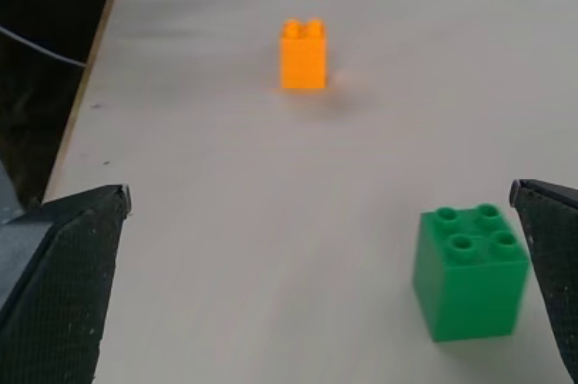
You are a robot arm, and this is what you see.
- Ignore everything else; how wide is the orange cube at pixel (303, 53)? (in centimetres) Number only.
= 3.2
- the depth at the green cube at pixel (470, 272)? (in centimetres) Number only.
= 19.8
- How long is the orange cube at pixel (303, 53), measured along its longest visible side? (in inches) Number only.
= 1.9
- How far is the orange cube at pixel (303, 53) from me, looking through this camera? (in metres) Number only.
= 0.380
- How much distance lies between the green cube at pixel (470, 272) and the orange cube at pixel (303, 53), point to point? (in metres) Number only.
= 0.221
